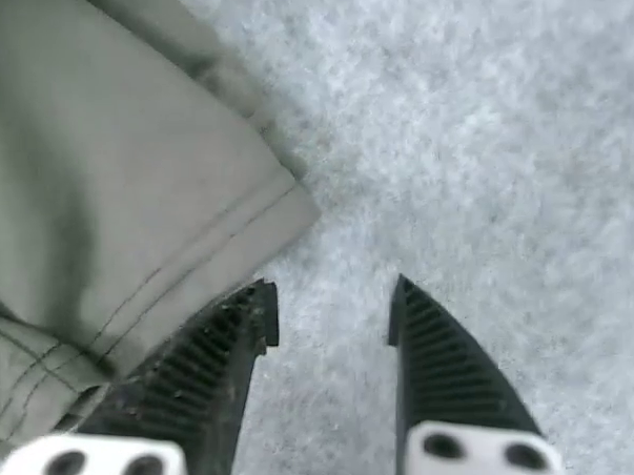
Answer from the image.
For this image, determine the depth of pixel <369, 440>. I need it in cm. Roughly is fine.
22 cm
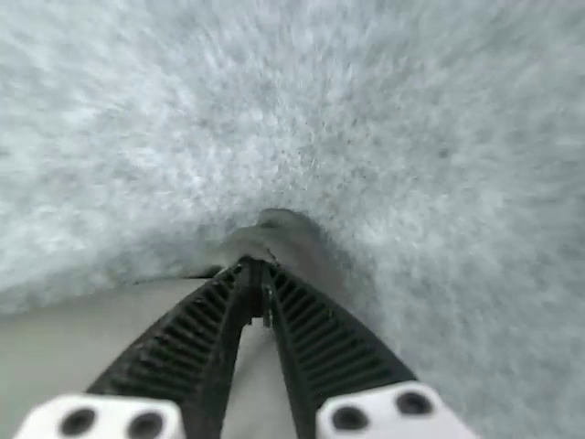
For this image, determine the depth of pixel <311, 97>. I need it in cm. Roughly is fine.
13 cm
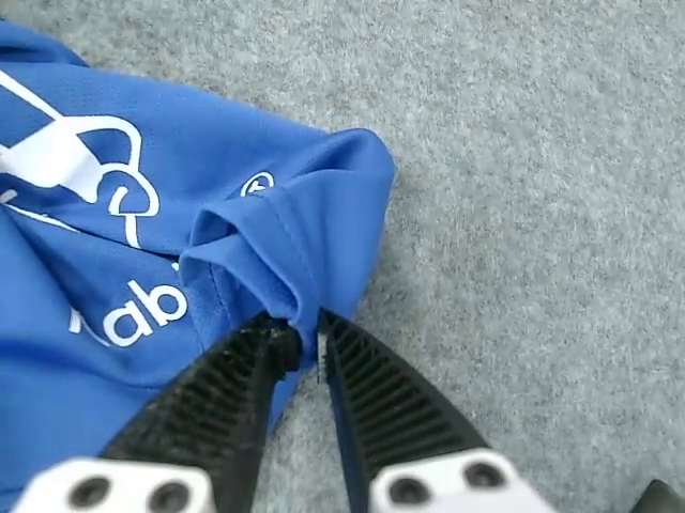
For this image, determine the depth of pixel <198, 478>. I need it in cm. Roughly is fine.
7 cm
